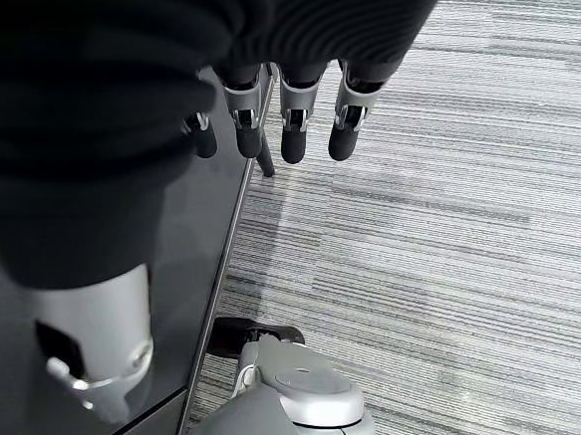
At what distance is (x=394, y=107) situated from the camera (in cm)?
60.3

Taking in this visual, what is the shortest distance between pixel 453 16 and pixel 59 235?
0.784m

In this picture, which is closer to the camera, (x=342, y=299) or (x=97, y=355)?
(x=97, y=355)

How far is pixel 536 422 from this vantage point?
1.504ft

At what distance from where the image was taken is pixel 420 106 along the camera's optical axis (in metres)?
0.598

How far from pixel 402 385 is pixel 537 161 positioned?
42.6 cm

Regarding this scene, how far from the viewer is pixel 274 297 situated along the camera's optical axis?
532mm

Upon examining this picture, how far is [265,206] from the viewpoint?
579 millimetres

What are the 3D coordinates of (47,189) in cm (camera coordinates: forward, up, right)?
(5.0, 0.5, -4.1)

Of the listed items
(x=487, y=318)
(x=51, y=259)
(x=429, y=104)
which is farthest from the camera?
(x=429, y=104)

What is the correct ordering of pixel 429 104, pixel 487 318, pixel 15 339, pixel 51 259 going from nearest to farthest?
pixel 51 259 → pixel 15 339 → pixel 487 318 → pixel 429 104

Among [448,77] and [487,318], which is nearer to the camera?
[487,318]

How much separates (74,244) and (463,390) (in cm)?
57.1

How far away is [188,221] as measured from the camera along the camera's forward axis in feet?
0.886

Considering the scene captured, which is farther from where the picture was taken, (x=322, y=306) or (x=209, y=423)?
(x=322, y=306)

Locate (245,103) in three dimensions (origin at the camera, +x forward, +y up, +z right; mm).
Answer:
(138, 50, -20)

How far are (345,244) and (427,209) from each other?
0.484 feet

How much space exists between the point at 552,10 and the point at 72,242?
862 millimetres

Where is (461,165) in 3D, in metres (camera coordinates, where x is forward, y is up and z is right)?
(0.561, 0.088, 0.290)

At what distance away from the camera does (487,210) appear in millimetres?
537

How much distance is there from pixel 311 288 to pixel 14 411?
0.425 metres

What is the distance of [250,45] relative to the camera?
0.069 metres

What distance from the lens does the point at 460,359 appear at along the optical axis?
0.486 metres
